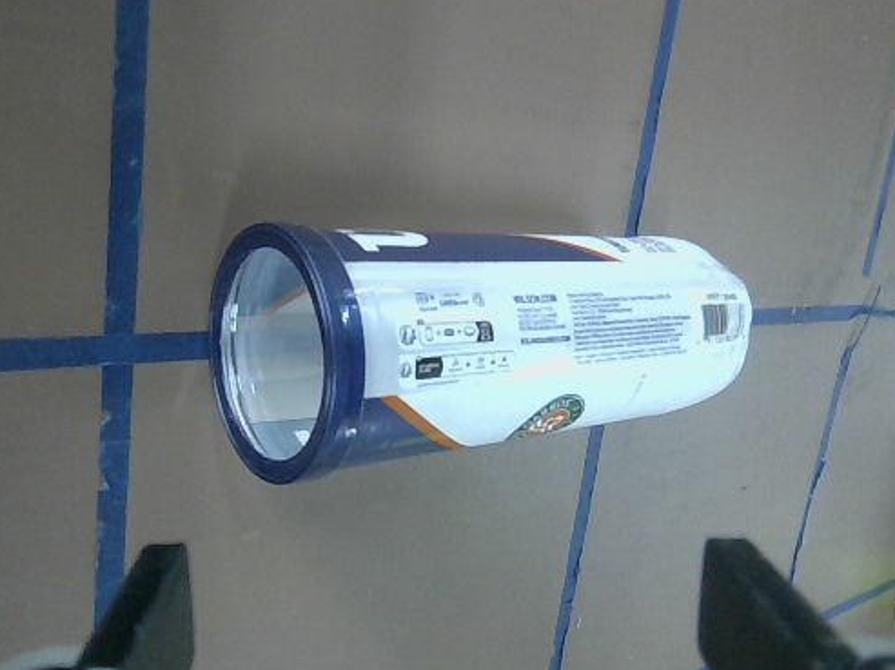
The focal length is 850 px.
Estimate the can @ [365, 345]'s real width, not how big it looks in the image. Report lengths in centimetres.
6.9 cm

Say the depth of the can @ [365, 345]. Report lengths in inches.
9.1 in

